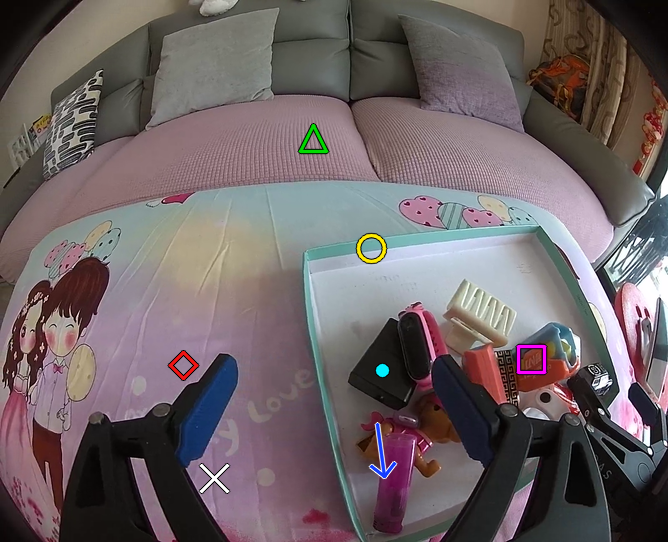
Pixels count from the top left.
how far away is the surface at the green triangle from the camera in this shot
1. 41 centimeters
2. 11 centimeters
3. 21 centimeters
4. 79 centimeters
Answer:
1.
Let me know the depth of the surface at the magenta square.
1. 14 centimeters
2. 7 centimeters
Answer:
1.
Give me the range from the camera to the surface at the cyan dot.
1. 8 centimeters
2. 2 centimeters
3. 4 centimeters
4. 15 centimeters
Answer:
4.
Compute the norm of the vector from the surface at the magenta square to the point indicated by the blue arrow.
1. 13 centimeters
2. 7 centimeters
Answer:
1.
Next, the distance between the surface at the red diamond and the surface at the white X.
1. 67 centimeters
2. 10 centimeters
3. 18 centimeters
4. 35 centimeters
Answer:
2.
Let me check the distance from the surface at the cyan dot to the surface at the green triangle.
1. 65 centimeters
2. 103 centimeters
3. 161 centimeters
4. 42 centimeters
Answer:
4.
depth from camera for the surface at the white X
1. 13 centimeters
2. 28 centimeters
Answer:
1.
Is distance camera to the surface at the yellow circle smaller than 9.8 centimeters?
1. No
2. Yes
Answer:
1.
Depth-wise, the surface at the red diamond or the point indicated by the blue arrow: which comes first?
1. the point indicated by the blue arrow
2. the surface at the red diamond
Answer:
1.
